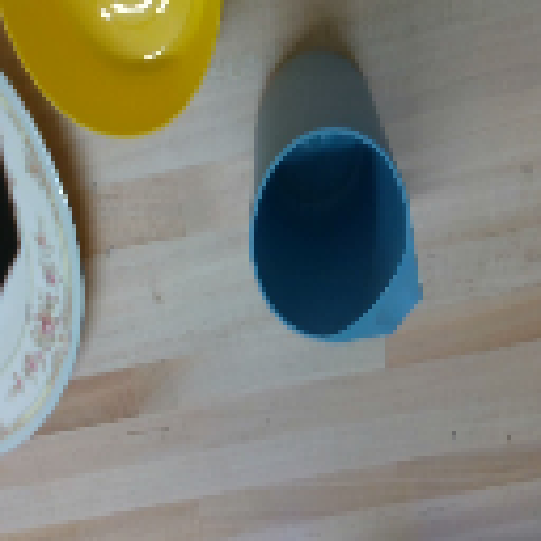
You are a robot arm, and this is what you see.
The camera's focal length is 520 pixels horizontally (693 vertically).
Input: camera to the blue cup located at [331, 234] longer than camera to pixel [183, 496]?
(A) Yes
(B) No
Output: B
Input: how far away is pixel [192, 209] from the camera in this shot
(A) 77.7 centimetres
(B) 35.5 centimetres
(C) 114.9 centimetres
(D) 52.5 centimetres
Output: B
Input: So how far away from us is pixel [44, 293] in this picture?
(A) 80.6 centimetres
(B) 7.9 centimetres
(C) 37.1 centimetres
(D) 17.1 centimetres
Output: C
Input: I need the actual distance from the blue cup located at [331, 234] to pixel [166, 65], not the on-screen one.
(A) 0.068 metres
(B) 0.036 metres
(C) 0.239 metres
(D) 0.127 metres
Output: D
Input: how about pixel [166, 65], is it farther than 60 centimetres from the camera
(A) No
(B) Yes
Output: A
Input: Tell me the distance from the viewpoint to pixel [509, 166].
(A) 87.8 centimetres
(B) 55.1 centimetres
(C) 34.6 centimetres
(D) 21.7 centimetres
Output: C
